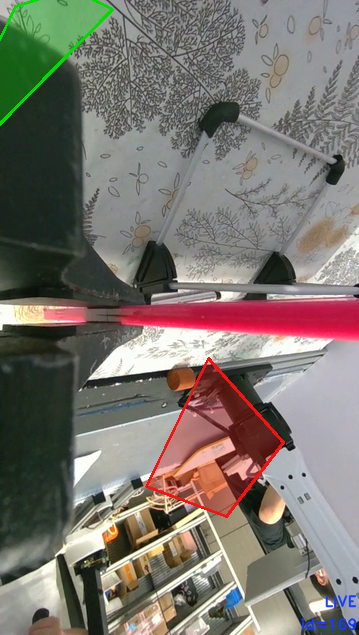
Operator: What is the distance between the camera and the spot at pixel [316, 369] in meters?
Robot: It's roughly 0.779 m from the lens.
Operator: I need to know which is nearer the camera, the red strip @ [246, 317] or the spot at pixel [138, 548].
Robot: The closer one is the red strip @ [246, 317].
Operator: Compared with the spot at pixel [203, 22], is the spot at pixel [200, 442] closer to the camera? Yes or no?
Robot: no
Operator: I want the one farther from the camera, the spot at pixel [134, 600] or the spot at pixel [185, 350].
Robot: It would be the spot at pixel [134, 600].
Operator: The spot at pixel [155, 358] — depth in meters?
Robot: 0.398 m from the camera.
